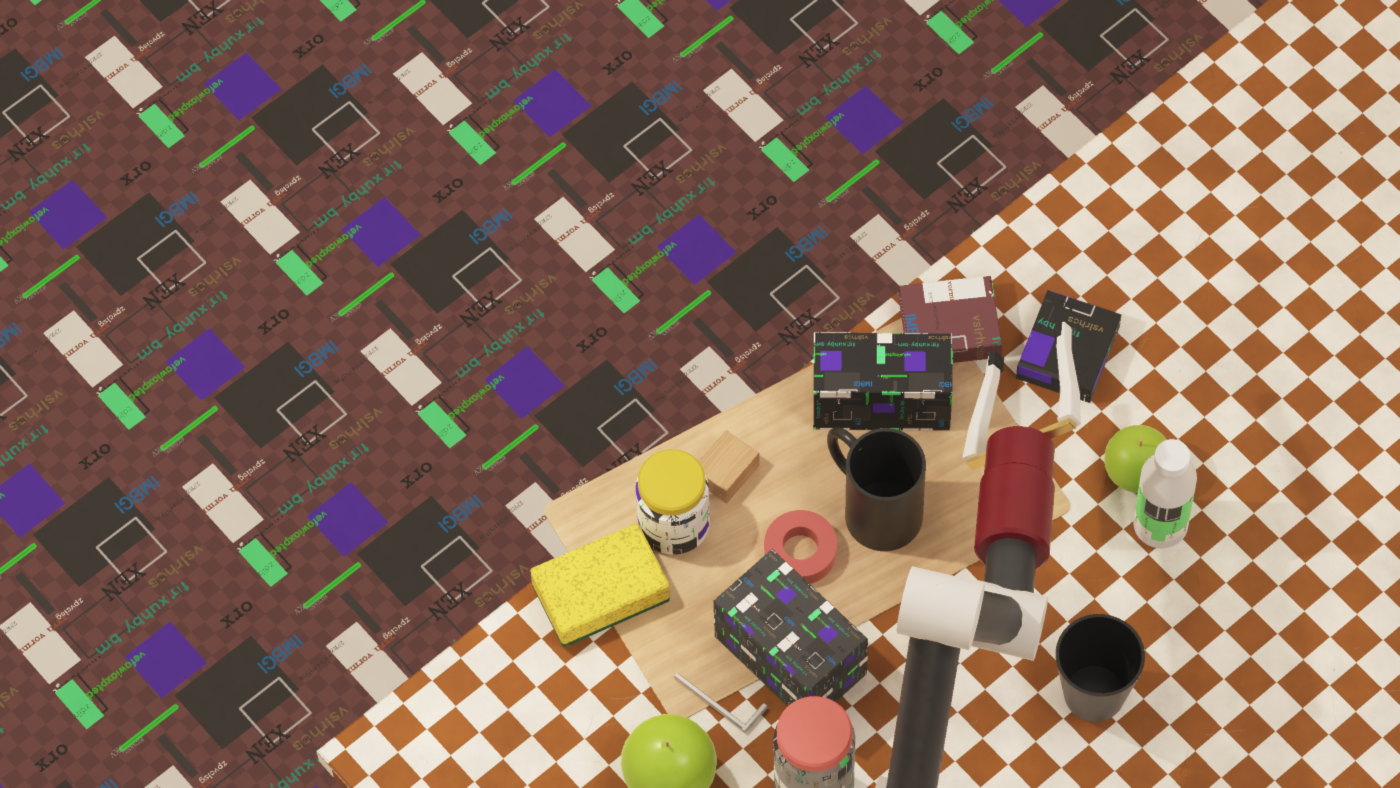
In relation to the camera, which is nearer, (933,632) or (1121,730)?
(933,632)

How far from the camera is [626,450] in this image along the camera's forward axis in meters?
5.105

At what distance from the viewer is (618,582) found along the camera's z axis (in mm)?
4049

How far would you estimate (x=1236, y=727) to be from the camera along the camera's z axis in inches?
158.17

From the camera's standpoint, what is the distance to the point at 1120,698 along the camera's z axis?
396.5 cm

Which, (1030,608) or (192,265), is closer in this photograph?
(1030,608)

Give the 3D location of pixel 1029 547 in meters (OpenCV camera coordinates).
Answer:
(0.276, 0.129, 3.863)

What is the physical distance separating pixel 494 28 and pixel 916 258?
22.51 inches

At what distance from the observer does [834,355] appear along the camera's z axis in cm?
409.5

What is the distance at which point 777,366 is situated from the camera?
16.888 feet

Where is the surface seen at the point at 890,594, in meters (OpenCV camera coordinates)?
(0.168, 0.177, 4.078)

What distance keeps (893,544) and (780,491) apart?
0.116m

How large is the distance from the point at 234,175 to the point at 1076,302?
141.0 cm

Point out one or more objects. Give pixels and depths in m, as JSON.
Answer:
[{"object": "bottle", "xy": [1165, 495], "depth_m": 4.001}]

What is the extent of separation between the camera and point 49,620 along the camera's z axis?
5029 millimetres

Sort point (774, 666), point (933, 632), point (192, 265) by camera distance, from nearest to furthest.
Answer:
point (933, 632)
point (774, 666)
point (192, 265)

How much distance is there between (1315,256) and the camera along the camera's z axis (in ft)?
13.844

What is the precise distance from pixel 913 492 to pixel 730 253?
48.80 inches
